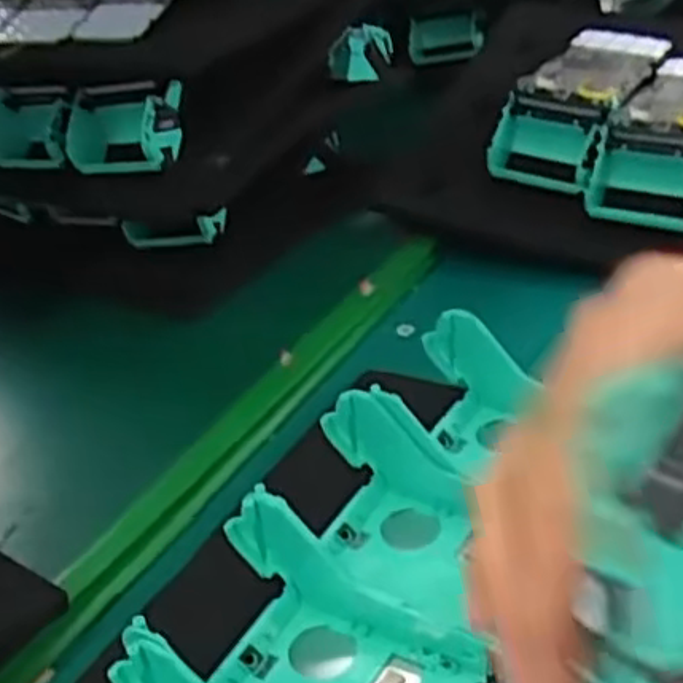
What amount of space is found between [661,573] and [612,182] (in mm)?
496

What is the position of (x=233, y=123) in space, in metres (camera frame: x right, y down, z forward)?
(-0.074, -0.148, 0.642)

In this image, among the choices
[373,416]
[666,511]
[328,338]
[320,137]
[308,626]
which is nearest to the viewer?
[666,511]

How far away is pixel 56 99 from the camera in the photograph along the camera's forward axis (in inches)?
23.91

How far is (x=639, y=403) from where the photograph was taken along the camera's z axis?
174 millimetres

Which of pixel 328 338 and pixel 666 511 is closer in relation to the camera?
pixel 666 511

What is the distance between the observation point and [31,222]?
2.360 ft

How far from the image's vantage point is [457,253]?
0.636 m

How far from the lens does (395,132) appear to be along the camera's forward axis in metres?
0.733

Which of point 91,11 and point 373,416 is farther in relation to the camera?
point 91,11

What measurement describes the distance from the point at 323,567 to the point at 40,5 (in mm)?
468

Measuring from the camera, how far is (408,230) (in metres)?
0.656

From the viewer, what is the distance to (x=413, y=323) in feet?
1.965

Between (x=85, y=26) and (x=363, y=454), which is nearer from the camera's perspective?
(x=363, y=454)

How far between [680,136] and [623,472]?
1.539 ft

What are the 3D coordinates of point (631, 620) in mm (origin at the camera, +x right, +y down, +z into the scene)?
(50, 49, 163)

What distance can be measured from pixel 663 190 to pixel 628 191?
2.2cm

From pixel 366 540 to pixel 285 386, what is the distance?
0.448 ft

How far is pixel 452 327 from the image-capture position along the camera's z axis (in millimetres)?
474

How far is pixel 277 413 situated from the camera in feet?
1.718

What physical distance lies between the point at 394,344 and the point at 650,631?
1.414 ft

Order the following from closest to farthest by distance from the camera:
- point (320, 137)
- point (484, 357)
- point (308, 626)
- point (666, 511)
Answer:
point (666, 511), point (308, 626), point (484, 357), point (320, 137)

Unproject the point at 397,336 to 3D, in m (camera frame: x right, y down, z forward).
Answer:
(0.035, -0.003, 0.594)
